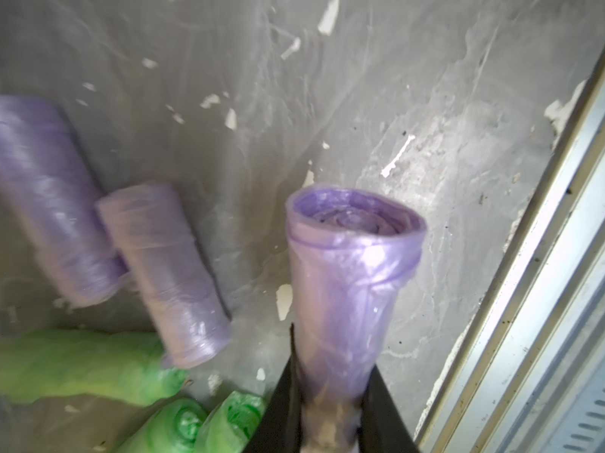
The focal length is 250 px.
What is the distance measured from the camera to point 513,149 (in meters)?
0.130

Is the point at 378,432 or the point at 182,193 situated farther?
the point at 182,193

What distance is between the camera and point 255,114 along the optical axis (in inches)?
5.58

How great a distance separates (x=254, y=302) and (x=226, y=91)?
12.3cm

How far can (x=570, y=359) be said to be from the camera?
0.524 feet

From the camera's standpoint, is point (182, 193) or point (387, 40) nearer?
point (387, 40)

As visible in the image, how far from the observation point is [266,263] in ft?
0.550

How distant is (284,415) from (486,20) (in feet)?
0.582

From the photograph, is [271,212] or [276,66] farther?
[271,212]

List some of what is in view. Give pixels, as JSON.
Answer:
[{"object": "lilac roll", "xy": [353, 274]}]

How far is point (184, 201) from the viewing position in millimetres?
162

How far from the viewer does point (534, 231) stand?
0.464 feet

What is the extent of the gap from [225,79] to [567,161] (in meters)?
0.194

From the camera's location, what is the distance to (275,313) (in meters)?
0.178

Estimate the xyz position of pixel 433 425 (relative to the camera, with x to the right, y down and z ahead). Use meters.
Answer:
(0.104, 0.147, 0.195)

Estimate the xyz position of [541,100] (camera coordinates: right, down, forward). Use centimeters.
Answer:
(12.8, -6.3, 12.2)

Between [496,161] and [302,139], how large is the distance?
0.362 ft

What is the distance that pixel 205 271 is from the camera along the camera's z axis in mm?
160
